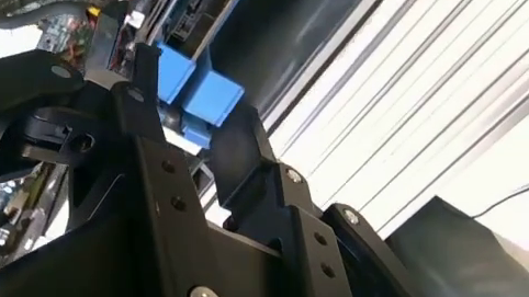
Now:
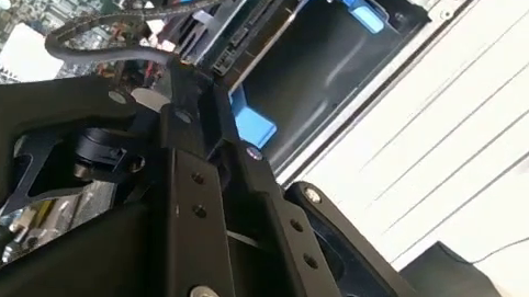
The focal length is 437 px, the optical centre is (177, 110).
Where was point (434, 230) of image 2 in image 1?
[430, 186]
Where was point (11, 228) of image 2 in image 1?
[5, 211]
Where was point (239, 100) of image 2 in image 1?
[205, 65]
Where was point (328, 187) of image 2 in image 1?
[318, 151]
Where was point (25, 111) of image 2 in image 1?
moved
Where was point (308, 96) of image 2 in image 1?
[278, 57]
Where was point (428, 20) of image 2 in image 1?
out of view
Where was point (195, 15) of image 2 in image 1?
out of view
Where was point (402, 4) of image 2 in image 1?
out of view
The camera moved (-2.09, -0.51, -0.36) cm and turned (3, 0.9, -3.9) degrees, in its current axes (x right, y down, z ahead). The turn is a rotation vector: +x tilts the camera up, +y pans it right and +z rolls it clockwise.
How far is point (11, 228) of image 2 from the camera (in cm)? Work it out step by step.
Same point in image 1: (5, 211)
Lens distortion: small
Corrected for the turn = (5, 211) rotated by (-3, -0.9, 3.9) degrees = (-13, 224)
Shift in x = -13 − 11 = -24 px
Pixels from centre = -13 − 177 = -190 px
Depth = (focal length × move right − pixels from centre × move ahead) ÷ shift = (437 × (-2.09) − (-190) × (-0.36)) ÷ (-24) = (-913.33 − 68.4) ÷ (-24) = -981.73 ÷ (-24) = 40.9 cm
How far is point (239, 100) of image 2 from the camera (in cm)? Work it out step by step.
Same point in image 1: (205, 65)
Lens distortion: small
Corrected for the turn = (205, 65) rotated by (-3, -0.9, 3.9) degrees = (200, 90)
Shift in x = 200 − 239 = -39 px
Pixels from centre = 200 − 177 = 23 px
Depth = (focal length × move right − pixels from centre × move ahead) ÷ shift = (437 × (-2.09) − 23 × (-0.36)) ÷ (-39) = (-913.33 − (-8.28)) ÷ (-39) = -905.05 ÷ (-39) = 23.2 cm
